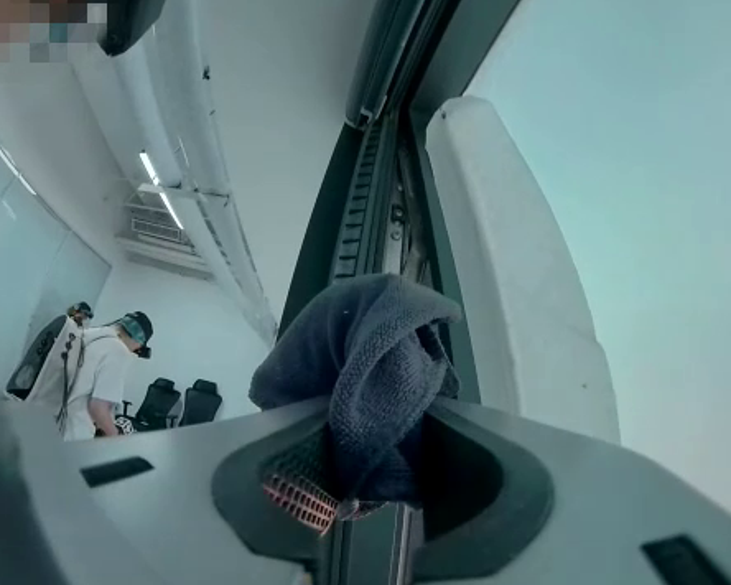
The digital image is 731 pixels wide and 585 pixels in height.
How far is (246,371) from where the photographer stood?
2860mm

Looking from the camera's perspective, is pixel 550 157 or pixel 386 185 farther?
pixel 386 185

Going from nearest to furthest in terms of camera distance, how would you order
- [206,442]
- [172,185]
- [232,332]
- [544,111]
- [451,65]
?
[206,442]
[544,111]
[451,65]
[172,185]
[232,332]

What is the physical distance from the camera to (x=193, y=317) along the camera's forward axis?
118.94 inches

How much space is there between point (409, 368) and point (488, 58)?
285 mm

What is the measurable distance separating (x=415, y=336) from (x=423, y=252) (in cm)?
11.2

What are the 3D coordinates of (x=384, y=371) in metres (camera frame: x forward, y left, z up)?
(0.091, -0.007, -0.030)

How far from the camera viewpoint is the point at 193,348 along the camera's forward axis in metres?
2.889

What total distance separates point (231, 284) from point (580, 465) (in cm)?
186.5

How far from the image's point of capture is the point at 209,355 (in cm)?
288.6

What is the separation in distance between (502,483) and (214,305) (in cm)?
366.7

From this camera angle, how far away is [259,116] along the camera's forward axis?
362mm

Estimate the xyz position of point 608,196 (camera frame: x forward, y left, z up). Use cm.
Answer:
(9.6, -13.6, 5.3)

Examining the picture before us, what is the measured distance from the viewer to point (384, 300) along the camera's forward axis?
0.333 ft

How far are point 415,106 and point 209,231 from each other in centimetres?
118.8

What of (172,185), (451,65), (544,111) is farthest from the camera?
(172,185)

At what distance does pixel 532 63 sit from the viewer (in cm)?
13.0

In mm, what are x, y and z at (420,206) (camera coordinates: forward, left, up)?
(202, -47, 74)

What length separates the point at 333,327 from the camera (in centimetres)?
10.9

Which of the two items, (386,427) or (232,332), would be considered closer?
(386,427)

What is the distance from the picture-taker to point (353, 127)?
0.848 ft

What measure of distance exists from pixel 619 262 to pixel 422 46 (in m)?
0.244

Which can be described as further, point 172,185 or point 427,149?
point 172,185
